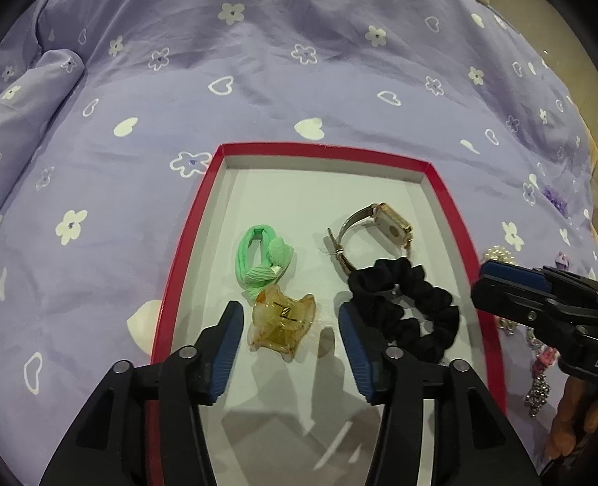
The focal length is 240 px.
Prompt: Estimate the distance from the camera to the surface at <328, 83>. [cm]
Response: 28.2

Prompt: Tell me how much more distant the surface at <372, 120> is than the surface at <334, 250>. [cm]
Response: 9.2

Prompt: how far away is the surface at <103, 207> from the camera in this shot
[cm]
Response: 16.5

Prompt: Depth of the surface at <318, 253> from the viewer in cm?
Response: 17.0

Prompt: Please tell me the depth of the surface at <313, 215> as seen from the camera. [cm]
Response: 18.9

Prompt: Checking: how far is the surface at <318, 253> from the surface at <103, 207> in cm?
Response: 20.2

